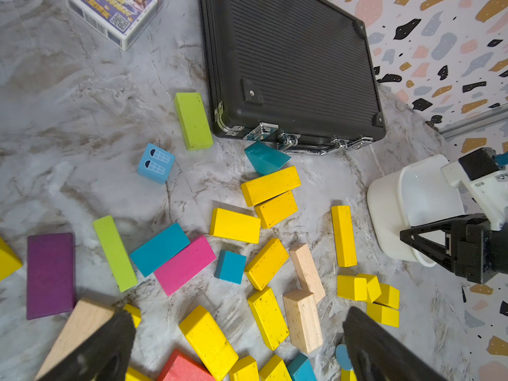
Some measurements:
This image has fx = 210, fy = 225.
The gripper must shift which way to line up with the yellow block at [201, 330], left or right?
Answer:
left
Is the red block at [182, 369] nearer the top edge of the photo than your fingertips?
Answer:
no
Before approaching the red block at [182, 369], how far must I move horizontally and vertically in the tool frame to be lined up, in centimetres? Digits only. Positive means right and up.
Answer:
[-5, -14]
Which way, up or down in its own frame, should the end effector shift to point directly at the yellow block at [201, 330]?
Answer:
down
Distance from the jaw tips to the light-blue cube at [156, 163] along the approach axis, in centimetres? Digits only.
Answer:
14
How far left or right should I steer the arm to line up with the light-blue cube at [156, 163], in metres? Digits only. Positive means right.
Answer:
-0.08
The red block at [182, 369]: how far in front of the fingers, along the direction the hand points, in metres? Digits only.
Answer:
0.05
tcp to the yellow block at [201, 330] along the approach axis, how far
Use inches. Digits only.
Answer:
3
